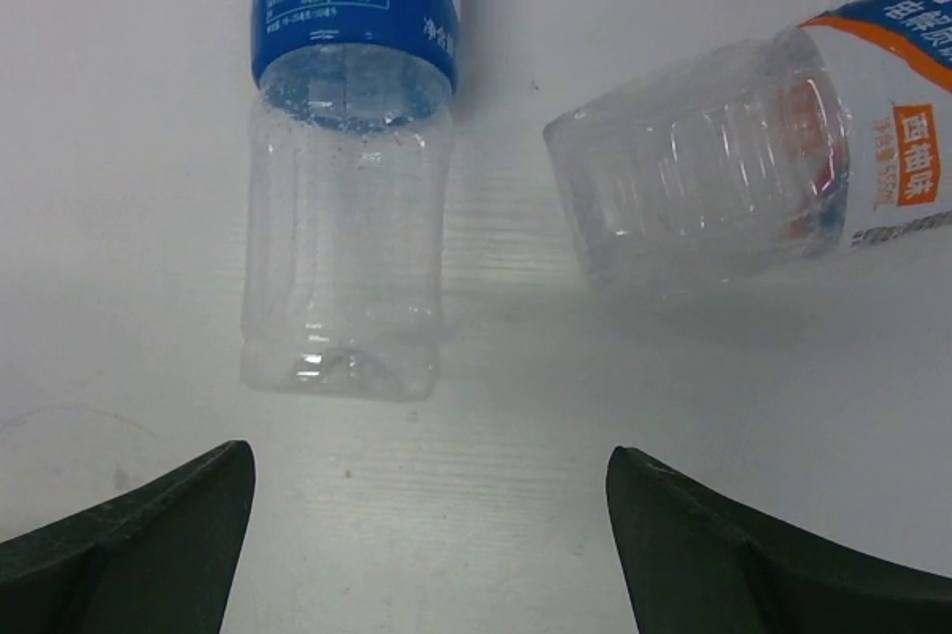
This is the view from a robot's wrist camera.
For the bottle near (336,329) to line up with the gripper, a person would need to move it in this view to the right.
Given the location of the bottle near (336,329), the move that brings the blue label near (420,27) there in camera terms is 3.6 centimetres to the left, 8.3 centimetres down and 7.0 centimetres forward.
